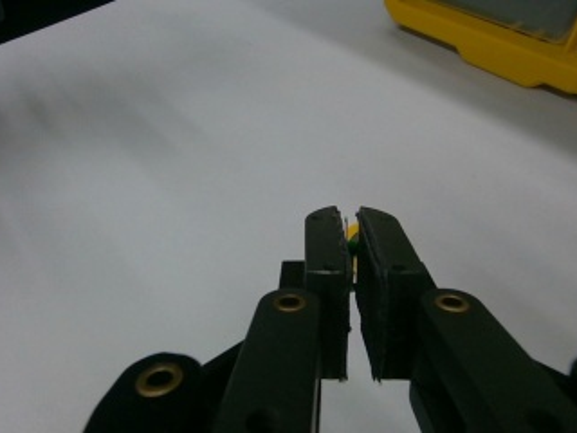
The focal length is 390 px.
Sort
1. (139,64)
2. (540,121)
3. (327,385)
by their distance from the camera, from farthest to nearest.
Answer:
(139,64) → (540,121) → (327,385)

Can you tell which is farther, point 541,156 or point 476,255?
point 541,156

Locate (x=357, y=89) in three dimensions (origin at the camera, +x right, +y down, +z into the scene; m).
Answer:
(0.048, -0.087, 0.265)

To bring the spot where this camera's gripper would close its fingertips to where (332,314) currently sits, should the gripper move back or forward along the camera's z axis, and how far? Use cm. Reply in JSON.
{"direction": "back", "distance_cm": 3.3}

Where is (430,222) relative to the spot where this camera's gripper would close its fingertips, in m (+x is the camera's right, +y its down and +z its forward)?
(0.054, -0.003, 0.080)

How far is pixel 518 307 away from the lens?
0.159m

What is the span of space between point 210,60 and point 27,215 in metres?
0.171

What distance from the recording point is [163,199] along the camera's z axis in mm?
227

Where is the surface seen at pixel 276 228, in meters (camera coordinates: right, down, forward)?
(-0.006, 0.006, 0.203)

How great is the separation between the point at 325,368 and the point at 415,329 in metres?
0.020

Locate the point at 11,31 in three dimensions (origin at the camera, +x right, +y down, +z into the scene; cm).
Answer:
(-26.3, -17.7, 39.1)

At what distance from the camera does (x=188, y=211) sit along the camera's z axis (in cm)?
21.9

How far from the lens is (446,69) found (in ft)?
0.873

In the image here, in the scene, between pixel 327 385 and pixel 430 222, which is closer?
pixel 327 385

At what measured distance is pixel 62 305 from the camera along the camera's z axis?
0.194 meters

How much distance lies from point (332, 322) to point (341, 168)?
153 mm

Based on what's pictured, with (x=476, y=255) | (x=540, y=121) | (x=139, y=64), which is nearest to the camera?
(x=476, y=255)

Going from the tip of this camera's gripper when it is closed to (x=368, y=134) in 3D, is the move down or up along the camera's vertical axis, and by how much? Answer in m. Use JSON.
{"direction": "up", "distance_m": 0.057}

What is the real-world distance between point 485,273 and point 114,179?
212 millimetres

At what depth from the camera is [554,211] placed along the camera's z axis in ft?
0.604

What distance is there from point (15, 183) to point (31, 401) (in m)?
0.144

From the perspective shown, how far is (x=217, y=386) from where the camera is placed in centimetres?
6.4

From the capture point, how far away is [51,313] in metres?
0.192

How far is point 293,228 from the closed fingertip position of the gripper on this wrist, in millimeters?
91

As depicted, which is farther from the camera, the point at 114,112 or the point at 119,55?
the point at 119,55

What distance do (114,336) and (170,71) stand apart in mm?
213

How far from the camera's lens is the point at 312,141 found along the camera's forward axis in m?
0.240
